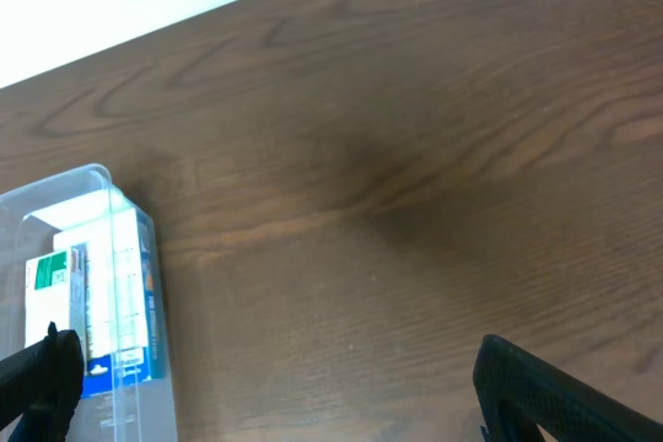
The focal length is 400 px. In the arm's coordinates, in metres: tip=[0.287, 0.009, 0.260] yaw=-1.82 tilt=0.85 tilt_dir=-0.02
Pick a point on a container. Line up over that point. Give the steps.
Container: at (73, 200)
Where the gripper would land: (358, 380)
Offset right in the image ≈ -0.270 m
Offset up in the image ≈ 0.168 m
Image right, in the arm's axes = (cos(yaw), sin(yaw)) = (cos(-1.82), sin(-1.82)) = (-0.247, -0.969)
Image up, in the arm's axes = (-sin(yaw), cos(yaw)) = (0.969, -0.247)
Move = offset right × image right + offset up × image up = -0.270 × (-0.247, -0.969) + 0.168 × (0.969, -0.247) = (0.229, 0.220) m
Goal = tip + move = (0.287, 0.009) + (0.229, 0.220) = (0.516, 0.229) m
Length of the move = √(0.229² + 0.220²) = 0.318 m
Already lined up (within 0.02 m)? 0.318 ≥ 0.02, so no
